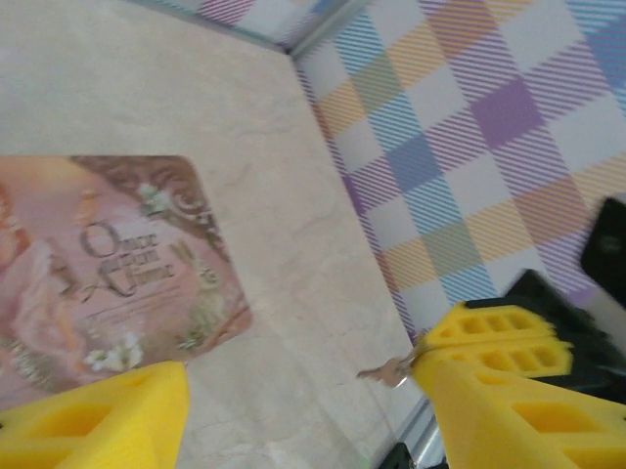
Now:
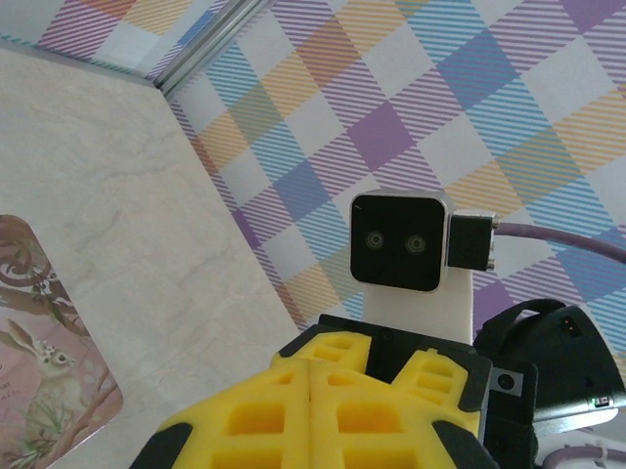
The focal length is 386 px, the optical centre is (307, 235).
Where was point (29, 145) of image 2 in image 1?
[187, 100]
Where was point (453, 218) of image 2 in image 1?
moved
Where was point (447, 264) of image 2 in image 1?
moved
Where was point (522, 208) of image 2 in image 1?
out of view
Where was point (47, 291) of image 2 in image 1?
[204, 221]
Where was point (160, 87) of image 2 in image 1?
[289, 53]
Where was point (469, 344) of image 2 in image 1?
moved
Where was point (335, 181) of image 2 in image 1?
[449, 156]
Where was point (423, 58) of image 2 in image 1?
[570, 30]
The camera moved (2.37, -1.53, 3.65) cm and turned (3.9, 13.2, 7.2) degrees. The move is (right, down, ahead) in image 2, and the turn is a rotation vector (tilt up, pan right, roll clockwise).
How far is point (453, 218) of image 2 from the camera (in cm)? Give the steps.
In image 1: it moved, so can't triangulate
Estimated depth ≈ 15.8 cm
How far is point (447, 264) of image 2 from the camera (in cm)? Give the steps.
In image 1: it moved, so can't triangulate
Estimated depth ≈ 16.1 cm
